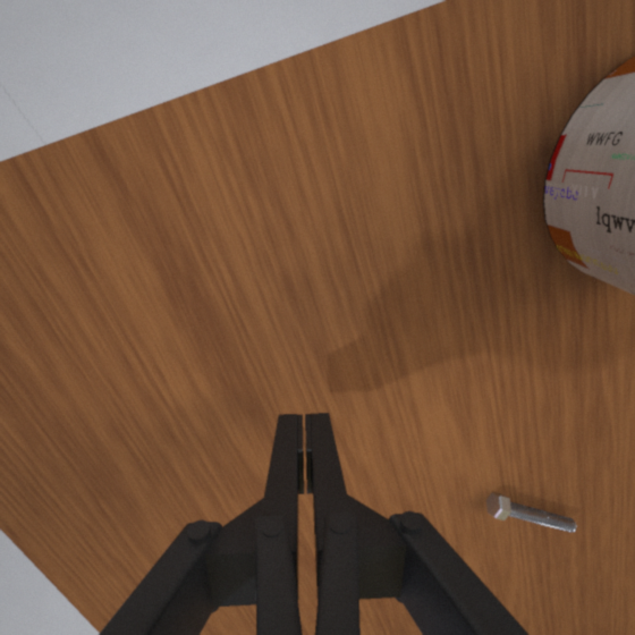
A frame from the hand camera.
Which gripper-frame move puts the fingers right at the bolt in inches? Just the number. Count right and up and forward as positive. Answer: [3.3, -2.1, 0.6]
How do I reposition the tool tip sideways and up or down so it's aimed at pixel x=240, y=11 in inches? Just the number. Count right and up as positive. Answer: [-0.6, 4.6]
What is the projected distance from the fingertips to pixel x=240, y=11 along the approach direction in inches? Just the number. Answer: 0.8
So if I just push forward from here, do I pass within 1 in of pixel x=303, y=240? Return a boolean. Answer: False
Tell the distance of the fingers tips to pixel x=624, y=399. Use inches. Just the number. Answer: 5.0
